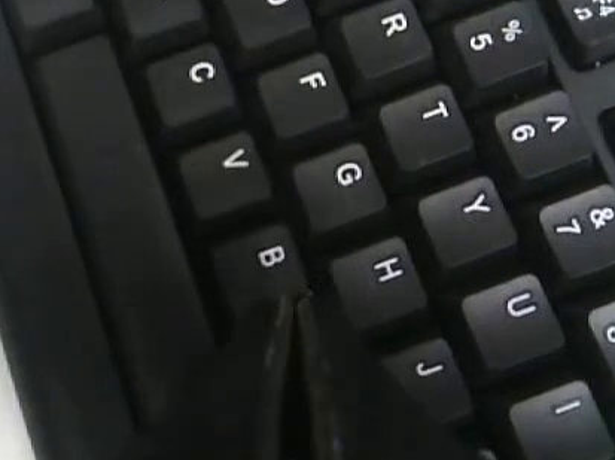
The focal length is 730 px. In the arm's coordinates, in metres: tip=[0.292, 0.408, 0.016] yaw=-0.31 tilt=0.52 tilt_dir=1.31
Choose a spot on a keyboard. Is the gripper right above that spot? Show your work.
Keyboard: pixel (420, 88)
Going straight down, the gripper lands at: (294, 383)
Gap right in the picture ≈ 0.022 m
Gap up in the picture ≈ 0.052 m
Picture right, in the arm's axes = (cos(yaw), sin(yaw)) = (cos(-0.31), sin(-0.31)) = (0.952, -0.305)
Picture up, in the arm's axes = (-sin(yaw), cos(yaw)) = (0.305, 0.952)
Move = gap right × picture right + gap up × picture up = 0.022 × (0.952, -0.305) + 0.052 × (0.305, 0.952) = (0.037, 0.043) m
Goal = tip + move = (0.292, 0.408) + (0.037, 0.043) = (0.329, 0.451) m
Length of the move = √(0.037² + 0.043²) = 0.057 m
Lined up (within 0.02 m)? 0.057 ≥ 0.02, so no
